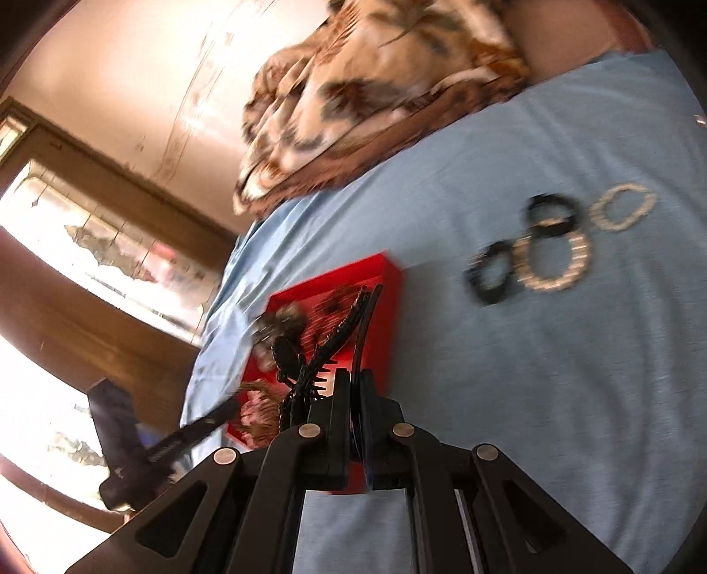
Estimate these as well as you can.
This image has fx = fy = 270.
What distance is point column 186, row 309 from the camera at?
In this image, the depth of point column 186, row 309 is roughly 107.7 centimeters.
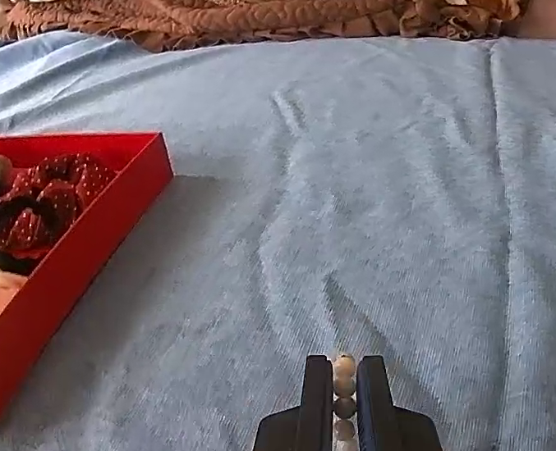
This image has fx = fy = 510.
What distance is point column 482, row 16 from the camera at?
In this image, the depth of point column 482, row 16 is roughly 49.1 centimeters.
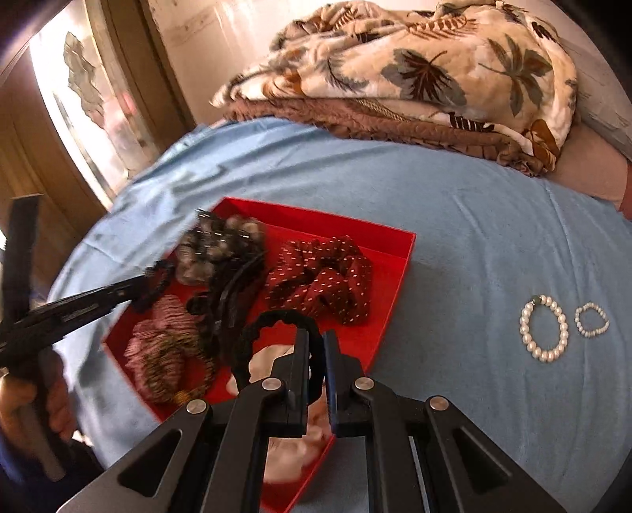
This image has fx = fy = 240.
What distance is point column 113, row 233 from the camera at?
In this image, the depth of point column 113, row 233 is roughly 38.9 centimeters.
